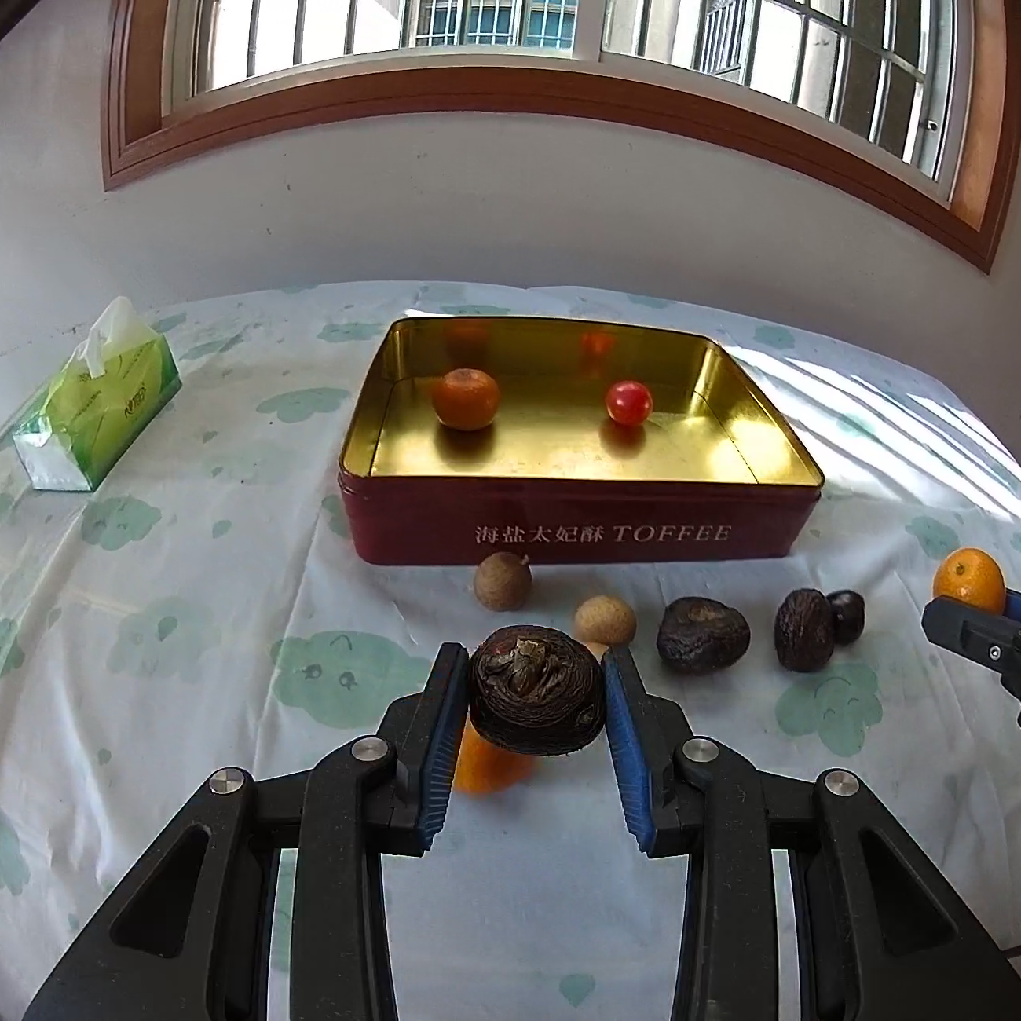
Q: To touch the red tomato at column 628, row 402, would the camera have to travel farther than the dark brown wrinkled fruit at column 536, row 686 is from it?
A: yes
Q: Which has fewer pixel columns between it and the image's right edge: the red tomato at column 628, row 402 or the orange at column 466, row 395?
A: the red tomato
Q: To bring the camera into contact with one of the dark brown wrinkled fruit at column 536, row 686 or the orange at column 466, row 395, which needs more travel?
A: the orange
